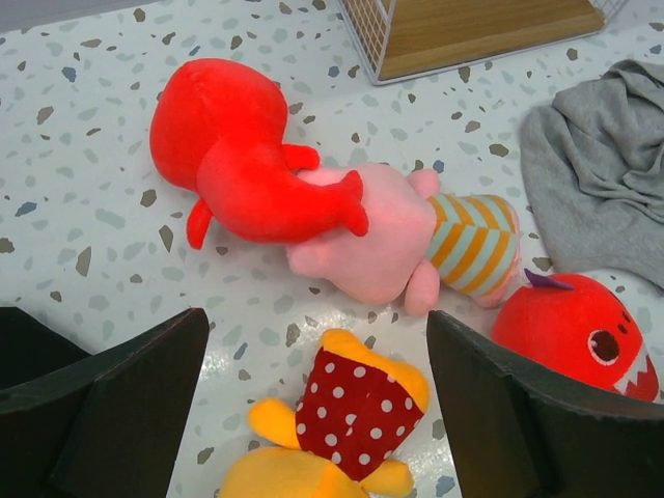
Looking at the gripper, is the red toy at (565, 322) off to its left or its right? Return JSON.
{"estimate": "right"}
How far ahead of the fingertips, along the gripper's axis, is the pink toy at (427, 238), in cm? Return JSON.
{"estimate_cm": 13}
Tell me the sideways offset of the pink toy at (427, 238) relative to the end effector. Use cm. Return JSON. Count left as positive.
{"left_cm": -8}
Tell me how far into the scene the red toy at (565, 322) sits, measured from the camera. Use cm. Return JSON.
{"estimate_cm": 28}
